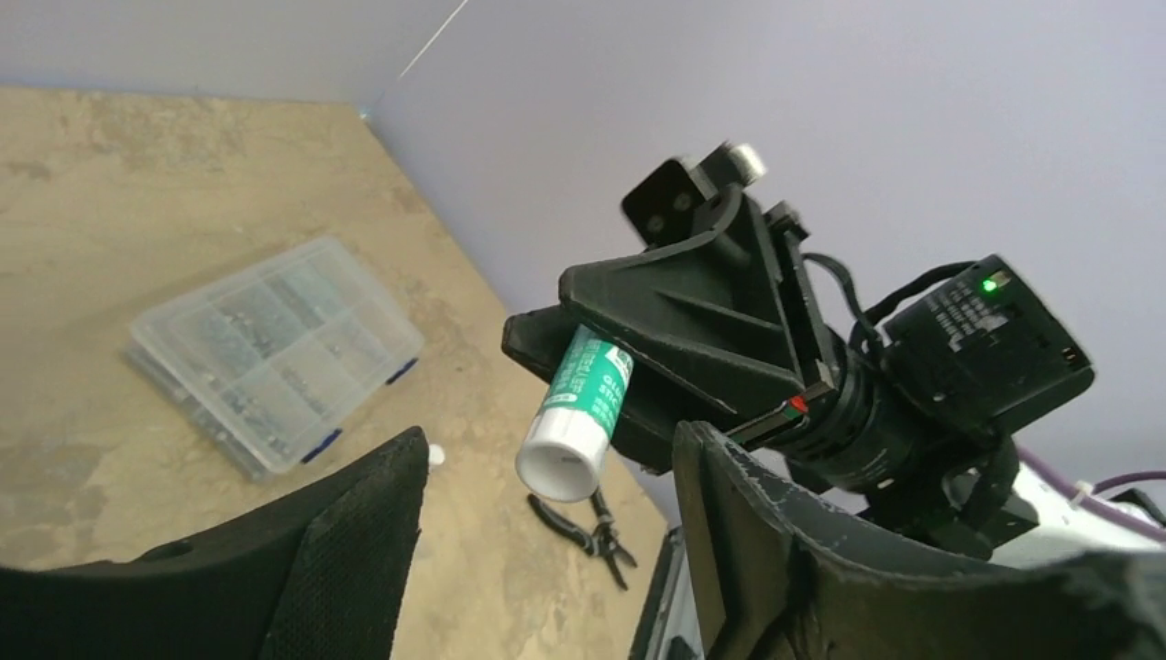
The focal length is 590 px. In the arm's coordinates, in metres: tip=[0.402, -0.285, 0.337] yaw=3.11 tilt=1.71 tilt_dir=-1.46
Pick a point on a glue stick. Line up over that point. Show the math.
Glue stick: at (568, 436)
Spot straight below the gripper: (560, 432)
Offset right in the picture ~ -0.008 m
Offset up in the picture ~ -0.015 m
Picture right, in the arm's axes = (cos(yaw), sin(yaw)) = (cos(3.11), sin(3.11)) = (-1.000, 0.032)
Picture up, in the arm's axes = (-sin(yaw), cos(yaw)) = (-0.032, -1.000)
Move = offset right * picture right + offset up * picture up = -0.008 * (-1.000, 0.032) + (-0.015) * (-0.032, -1.000) = (0.008, 0.015) m
Target = tip + move = (0.402, -0.285) + (0.008, 0.015) = (0.410, -0.270) m
Length of the move = sqrt(0.008**2 + 0.015**2) = 0.017 m
Lined up to begin with (within 0.02 m)? 0.017 < 0.02, so yes
